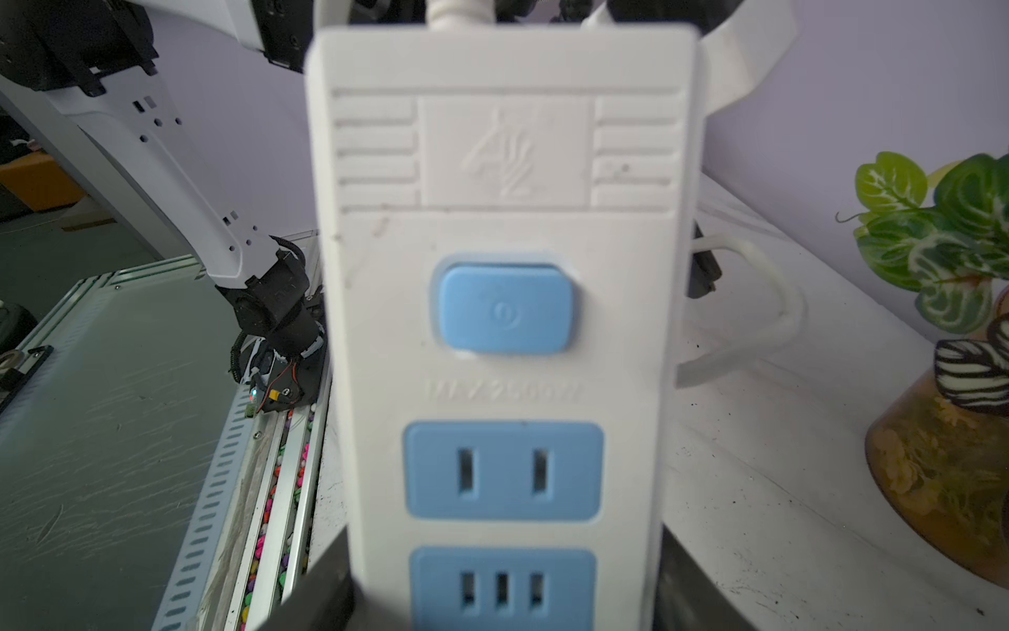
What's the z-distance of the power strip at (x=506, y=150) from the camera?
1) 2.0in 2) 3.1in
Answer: 1
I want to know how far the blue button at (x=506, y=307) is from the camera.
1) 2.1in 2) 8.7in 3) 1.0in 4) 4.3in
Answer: 1
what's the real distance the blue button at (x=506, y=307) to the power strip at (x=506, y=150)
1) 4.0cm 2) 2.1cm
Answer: 2
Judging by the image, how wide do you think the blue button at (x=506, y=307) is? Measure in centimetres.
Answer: 1.3cm
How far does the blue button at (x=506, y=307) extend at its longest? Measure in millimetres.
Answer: 21mm
